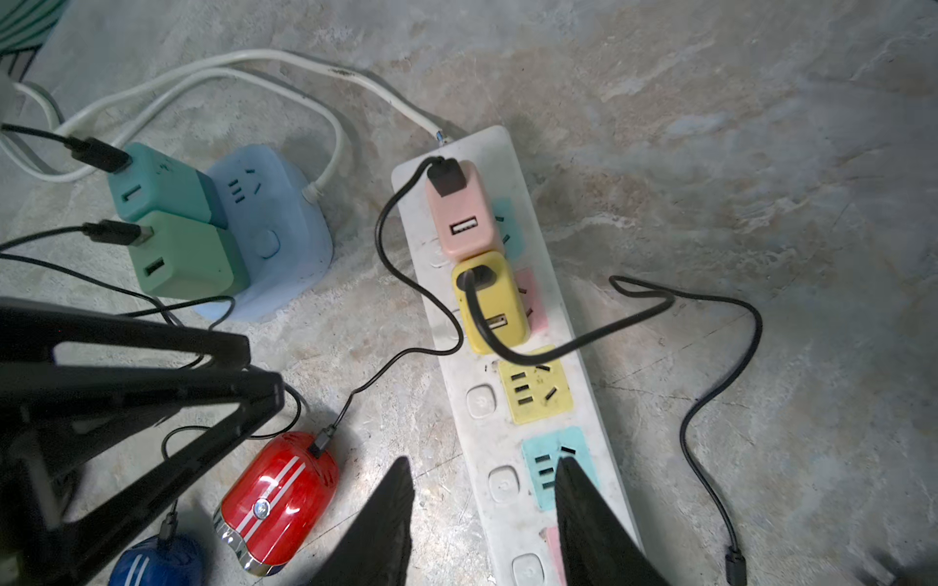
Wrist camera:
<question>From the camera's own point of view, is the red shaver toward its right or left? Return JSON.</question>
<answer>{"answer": "left"}</answer>
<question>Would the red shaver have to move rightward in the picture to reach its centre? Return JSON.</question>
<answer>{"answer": "yes"}</answer>
